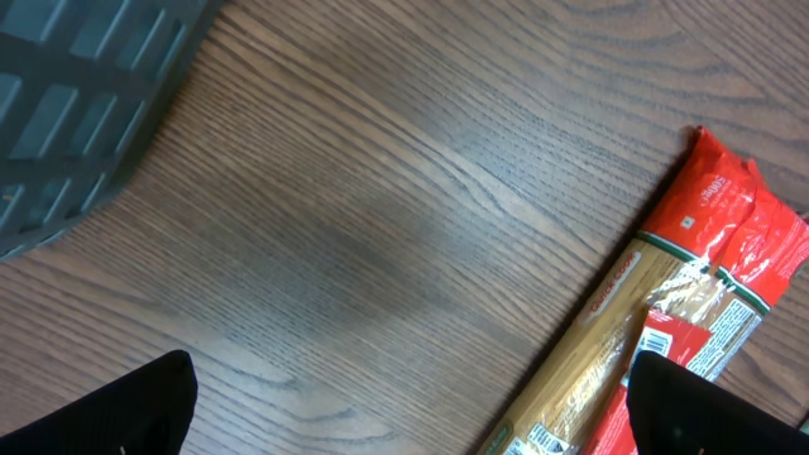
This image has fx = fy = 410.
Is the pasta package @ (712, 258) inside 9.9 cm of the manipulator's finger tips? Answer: no
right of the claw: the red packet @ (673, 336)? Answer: yes
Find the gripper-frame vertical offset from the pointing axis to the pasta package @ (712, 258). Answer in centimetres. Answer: It's 3.3 cm down.
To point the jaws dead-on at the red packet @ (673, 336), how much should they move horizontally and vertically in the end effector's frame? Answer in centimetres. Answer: It's 13.6 cm right and 6.8 cm down in the gripper's frame.
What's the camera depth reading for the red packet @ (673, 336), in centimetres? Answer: Roughly 20.7 cm from the viewpoint.
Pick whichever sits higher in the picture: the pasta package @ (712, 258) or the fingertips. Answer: The pasta package @ (712, 258) is higher in the picture.
